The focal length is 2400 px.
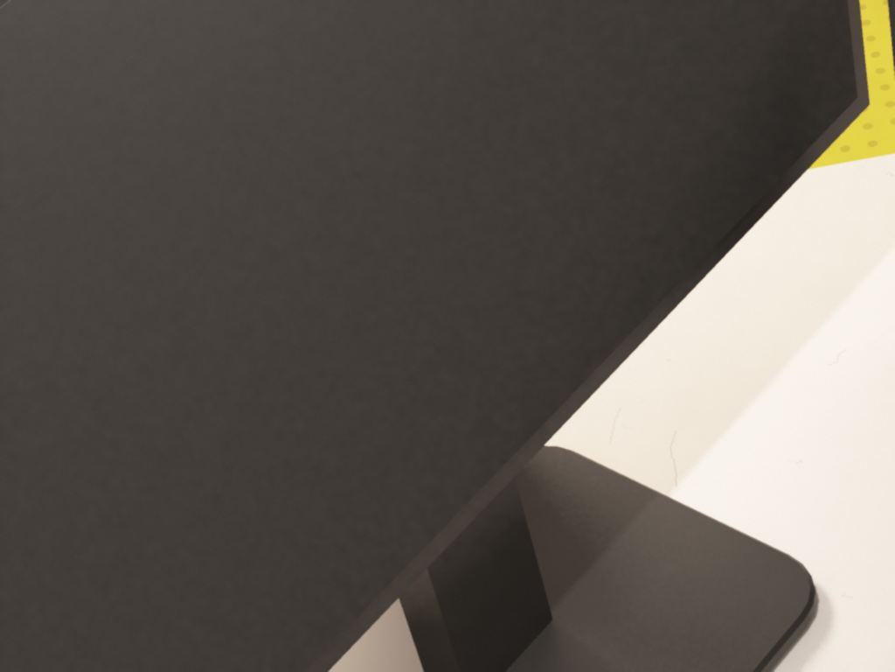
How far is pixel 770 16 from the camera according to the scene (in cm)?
97.0

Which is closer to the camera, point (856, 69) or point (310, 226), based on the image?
point (310, 226)

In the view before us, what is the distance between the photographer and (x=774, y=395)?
1.11 meters

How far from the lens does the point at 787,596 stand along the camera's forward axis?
3.318 feet

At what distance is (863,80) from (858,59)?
1.3 centimetres

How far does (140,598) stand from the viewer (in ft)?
2.61

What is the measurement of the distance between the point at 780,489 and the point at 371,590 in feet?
0.81

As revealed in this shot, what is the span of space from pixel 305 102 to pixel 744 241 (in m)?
0.46

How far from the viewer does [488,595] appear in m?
0.98

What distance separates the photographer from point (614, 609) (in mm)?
1025

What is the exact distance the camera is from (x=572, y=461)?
3.575ft

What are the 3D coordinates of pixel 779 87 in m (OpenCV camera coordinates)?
(0.137, -0.103, 0.995)

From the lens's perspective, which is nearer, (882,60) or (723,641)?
(723,641)

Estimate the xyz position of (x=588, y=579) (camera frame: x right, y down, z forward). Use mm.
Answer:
(61, 105, 1039)

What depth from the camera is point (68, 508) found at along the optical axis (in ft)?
2.47

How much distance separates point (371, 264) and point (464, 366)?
81 mm

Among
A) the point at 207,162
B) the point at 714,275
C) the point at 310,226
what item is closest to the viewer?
the point at 207,162

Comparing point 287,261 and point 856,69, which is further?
point 856,69

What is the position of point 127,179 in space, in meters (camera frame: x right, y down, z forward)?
(-0.096, -0.047, 0.722)

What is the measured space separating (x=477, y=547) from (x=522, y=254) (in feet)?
0.44

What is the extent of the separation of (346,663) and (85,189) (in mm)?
377

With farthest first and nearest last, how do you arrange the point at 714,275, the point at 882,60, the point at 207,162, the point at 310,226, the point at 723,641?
the point at 882,60 → the point at 714,275 → the point at 723,641 → the point at 310,226 → the point at 207,162

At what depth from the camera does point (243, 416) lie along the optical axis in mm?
803
